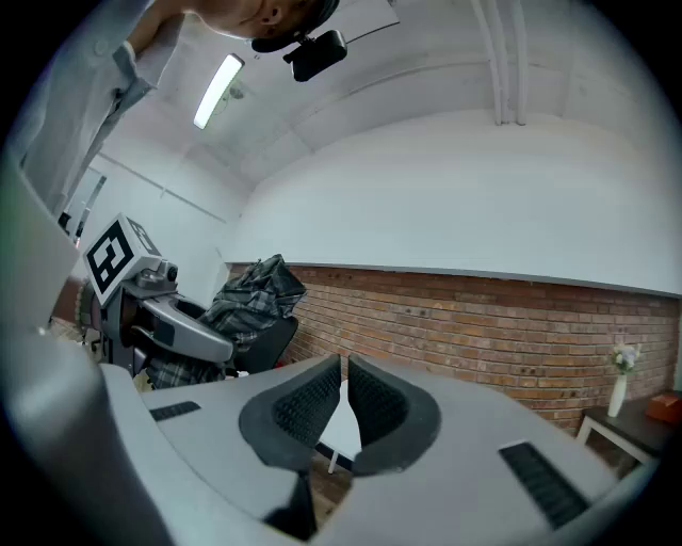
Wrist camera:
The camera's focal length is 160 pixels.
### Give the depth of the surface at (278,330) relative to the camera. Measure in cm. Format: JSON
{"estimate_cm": 106.2}

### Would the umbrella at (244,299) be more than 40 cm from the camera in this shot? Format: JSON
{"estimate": false}

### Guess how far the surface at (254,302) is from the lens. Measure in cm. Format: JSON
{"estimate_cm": 14.8}

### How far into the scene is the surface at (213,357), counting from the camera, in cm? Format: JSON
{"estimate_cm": 11.3}

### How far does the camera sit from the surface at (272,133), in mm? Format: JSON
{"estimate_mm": 1900}

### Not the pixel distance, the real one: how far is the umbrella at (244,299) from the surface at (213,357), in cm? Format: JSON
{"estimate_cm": 6.4}

